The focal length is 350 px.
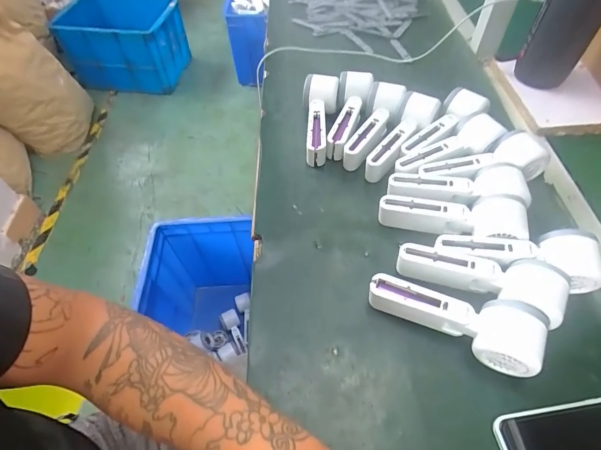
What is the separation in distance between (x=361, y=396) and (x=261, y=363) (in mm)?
105

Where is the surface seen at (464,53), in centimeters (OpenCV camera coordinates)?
(32.1, -33.5, 69.1)

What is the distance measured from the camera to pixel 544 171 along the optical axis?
48.0 cm

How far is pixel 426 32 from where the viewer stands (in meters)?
0.826

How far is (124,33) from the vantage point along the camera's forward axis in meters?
1.717

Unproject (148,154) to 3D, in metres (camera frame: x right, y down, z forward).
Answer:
(-0.703, -0.326, 1.634)

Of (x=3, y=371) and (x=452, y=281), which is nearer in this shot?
(x=3, y=371)

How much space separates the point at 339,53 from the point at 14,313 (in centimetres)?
65.7

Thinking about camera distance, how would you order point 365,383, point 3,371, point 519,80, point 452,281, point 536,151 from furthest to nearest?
point 519,80 > point 536,151 > point 452,281 > point 365,383 > point 3,371

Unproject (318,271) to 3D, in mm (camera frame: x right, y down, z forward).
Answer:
(22, 58, 433)

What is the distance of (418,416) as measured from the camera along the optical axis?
0.340 m

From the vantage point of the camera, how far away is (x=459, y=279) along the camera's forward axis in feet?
1.281

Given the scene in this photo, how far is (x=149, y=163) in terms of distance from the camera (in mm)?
1601

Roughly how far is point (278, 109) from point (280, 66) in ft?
0.450

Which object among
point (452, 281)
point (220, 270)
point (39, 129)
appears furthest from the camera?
point (39, 129)

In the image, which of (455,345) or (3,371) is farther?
(455,345)

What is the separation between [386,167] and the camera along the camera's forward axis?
490 mm

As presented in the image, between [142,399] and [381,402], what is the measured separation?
0.714 ft

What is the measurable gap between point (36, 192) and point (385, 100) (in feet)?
5.371

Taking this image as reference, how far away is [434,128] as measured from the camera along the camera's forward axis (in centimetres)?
51.5

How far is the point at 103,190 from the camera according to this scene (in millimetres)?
1619

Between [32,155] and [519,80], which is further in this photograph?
[32,155]

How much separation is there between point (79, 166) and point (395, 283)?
67.96 inches
